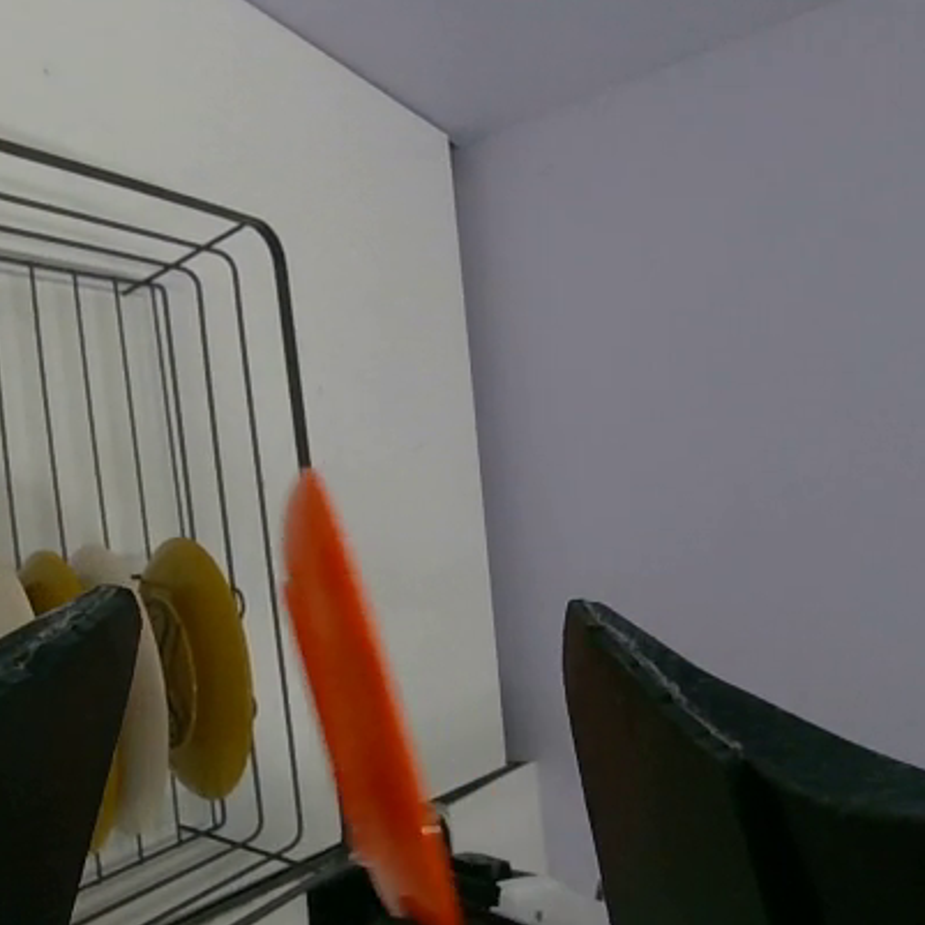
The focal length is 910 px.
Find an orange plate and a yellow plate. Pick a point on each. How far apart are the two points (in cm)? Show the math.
Orange plate: at (397, 845), depth: about 21.3 cm
Yellow plate: at (183, 580), depth: about 48.7 cm
Difference in the image plane: about 11.8 cm
Depth difference = 48.7 - 21.3 = 27.4 cm
Total distance = sqrt(difference in the image plane^2 + depth difference^2) = sqrt(11.8^2 + 27.4^2) = 29.8 cm
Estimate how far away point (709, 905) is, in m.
0.08
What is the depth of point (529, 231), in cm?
100.4
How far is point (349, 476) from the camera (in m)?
0.79
